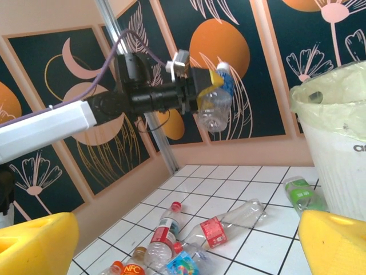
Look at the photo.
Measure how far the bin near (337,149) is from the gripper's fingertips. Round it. 34cm.
